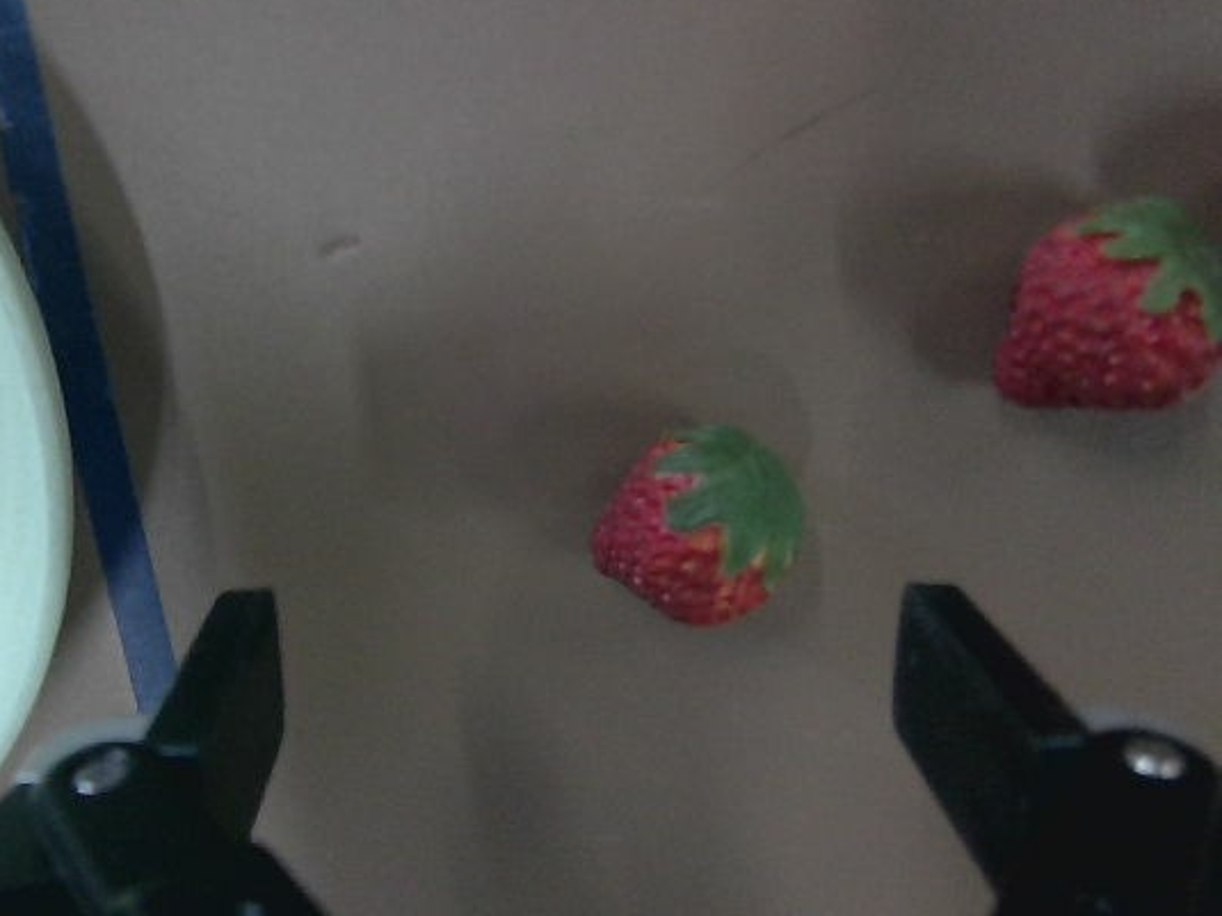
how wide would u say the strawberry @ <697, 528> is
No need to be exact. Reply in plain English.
About 0.03 m across.

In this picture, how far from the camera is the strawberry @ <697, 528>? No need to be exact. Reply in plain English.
0.17 m, roughly.

